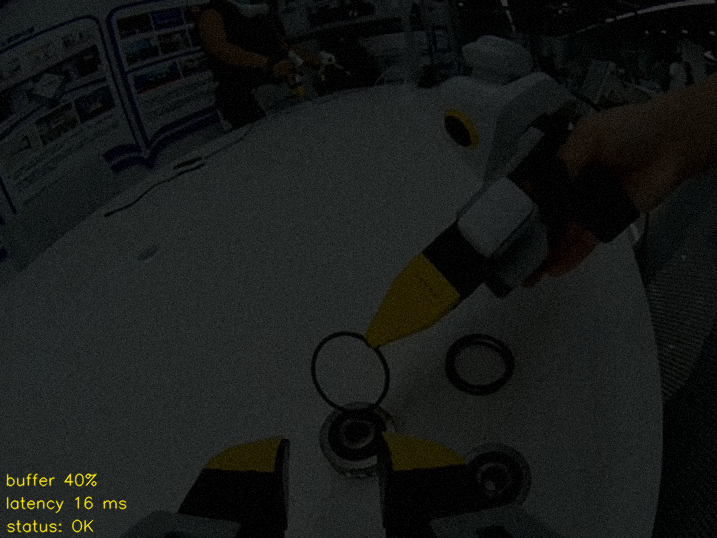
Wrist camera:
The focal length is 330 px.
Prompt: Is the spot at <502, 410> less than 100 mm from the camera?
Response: Nope

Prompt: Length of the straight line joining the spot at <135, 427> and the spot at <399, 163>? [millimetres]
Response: 498 mm

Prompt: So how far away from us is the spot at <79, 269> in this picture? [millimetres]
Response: 430 mm

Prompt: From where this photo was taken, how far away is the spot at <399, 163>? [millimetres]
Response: 512 mm

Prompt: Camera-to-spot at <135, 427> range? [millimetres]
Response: 185 mm

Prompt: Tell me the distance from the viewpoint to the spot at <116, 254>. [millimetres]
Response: 439 mm

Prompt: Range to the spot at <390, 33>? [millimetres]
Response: 2878 mm

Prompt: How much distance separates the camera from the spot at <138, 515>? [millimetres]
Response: 128 mm

